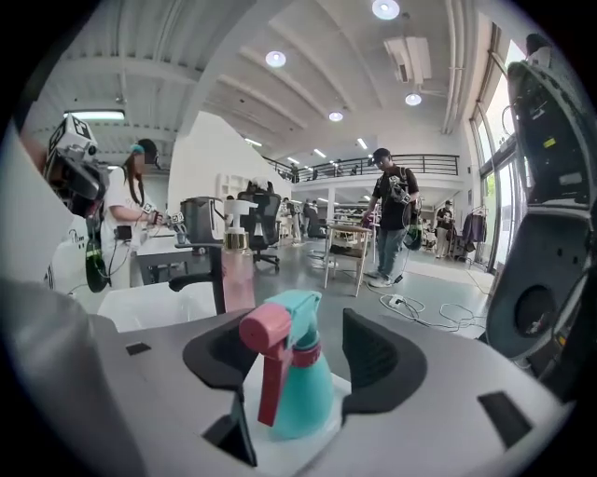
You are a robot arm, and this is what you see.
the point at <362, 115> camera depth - 16.4 feet
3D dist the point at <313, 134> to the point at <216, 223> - 22.5 feet
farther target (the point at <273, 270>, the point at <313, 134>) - The point at <313, 134>
